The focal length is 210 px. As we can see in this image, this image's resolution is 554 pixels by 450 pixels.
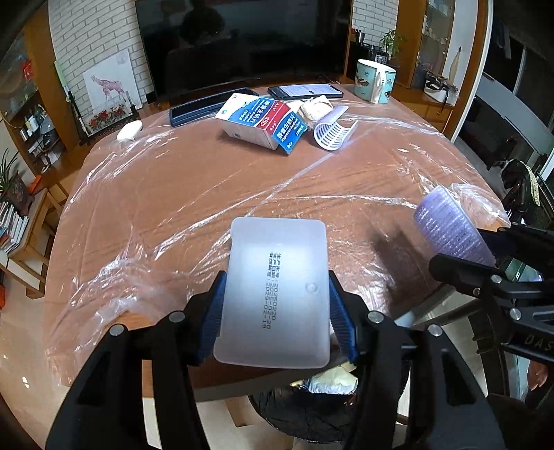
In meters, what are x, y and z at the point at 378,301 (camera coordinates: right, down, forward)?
(0.083, 0.060, 0.148)

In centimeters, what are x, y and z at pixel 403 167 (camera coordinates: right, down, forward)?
(16.9, -7.7, 23.6)

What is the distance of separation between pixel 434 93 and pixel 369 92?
195.0 centimetres

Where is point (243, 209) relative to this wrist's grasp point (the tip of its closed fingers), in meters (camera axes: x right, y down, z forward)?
(-0.030, -0.051, 0.070)

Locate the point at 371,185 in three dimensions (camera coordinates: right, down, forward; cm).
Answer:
(10.8, -4.5, 21.7)

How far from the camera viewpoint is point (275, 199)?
207 mm

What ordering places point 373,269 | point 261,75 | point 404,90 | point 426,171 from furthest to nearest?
point 404,90
point 261,75
point 426,171
point 373,269

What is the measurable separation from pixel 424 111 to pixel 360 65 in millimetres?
1793

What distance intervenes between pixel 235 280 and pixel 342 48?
1.567 metres

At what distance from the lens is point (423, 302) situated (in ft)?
0.410

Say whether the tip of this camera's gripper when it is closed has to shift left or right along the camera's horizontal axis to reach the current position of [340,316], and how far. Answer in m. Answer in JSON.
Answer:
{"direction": "right", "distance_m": 0.029}

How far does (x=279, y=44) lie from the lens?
0.915 metres

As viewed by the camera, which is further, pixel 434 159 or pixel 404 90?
pixel 404 90

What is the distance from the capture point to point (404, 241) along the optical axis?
6.97 inches

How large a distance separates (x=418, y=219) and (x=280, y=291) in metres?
0.102

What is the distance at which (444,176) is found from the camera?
9.11 inches

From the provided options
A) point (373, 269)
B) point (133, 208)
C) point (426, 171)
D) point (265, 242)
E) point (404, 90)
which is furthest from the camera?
point (404, 90)

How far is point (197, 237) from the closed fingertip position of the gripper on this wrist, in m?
0.091

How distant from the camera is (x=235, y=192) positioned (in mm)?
213

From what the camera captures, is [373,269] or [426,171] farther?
[426,171]

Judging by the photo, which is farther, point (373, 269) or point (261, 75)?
point (261, 75)

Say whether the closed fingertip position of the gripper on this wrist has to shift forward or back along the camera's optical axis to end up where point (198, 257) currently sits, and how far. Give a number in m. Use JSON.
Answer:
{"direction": "forward", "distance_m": 0.042}

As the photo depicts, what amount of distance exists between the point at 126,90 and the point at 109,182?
1.450 meters

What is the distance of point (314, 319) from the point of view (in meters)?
0.093

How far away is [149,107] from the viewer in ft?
3.717

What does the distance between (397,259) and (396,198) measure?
0.077 meters

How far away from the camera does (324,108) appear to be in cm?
22.4
